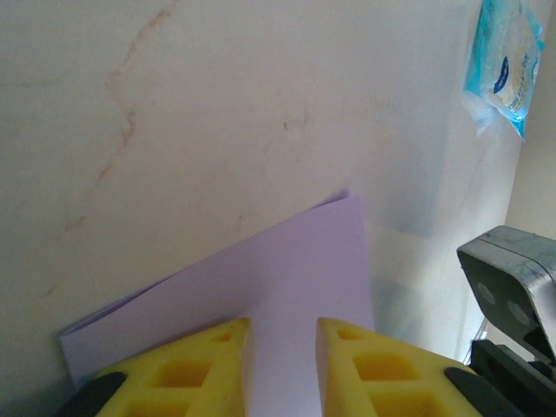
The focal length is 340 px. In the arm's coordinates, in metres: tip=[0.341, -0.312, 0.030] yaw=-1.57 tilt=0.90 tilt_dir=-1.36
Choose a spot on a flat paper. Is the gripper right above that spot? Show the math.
Flat paper: at (286, 261)
Spot straight below the gripper: (255, 320)
Error right in the image ≈ 0.013 m
Error up in the image ≈ 0.014 m
Image right, in the arm's axes = (cos(yaw), sin(yaw)) = (cos(-1.57), sin(-1.57)) = (0.001, -1.000)
Image up, in the arm's axes = (-sin(yaw), cos(yaw)) = (1.000, 0.001)
Move = error right × image right + error up × image up = 0.013 × (0.001, -1.000) + 0.014 × (1.000, 0.001) = (0.014, -0.013) m
Target = tip + move = (0.341, -0.312) + (0.014, -0.013) = (0.355, -0.325) m
Length of the move = √(0.014² + (-0.013)²) = 0.019 m
Lined up (within 0.02 m)? 0.019 < 0.02, so yes
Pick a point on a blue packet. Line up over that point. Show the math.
Blue packet: at (504, 61)
Spot straight below the gripper: (255, 320)
Error right in the image ≈ 0.229 m
Error up in the image ≈ 0.088 m
Image right, in the arm's axes = (cos(yaw), sin(yaw)) = (cos(-1.57), sin(-1.57)) = (0.001, -1.000)
Image up, in the arm's axes = (-sin(yaw), cos(yaw)) = (1.000, 0.001)
Move = error right × image right + error up × image up = 0.229 × (0.001, -1.000) + 0.088 × (1.000, 0.001) = (0.088, -0.229) m
Target = tip + move = (0.341, -0.312) + (0.088, -0.229) = (0.429, -0.541) m
Length of the move = √(0.088² + (-0.229)²) = 0.245 m
Lined up to begin with (within 0.02 m)? 0.245 ≥ 0.02, so no
